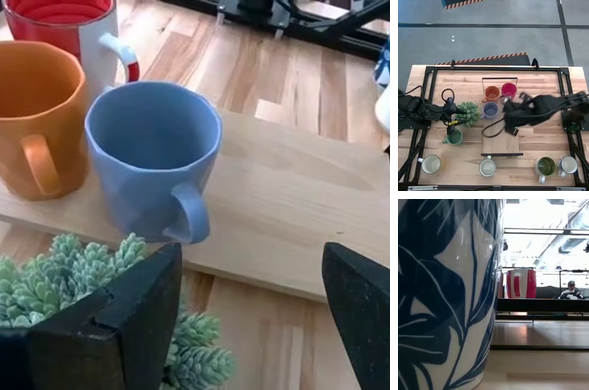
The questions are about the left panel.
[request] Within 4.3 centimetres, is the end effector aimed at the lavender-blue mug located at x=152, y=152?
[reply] No.
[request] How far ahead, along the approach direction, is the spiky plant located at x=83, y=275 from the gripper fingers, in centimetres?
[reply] 6.2 centimetres.
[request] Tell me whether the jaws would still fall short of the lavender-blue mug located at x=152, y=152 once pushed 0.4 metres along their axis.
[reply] No.
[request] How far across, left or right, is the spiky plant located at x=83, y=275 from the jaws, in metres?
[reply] Left 0.085 metres.
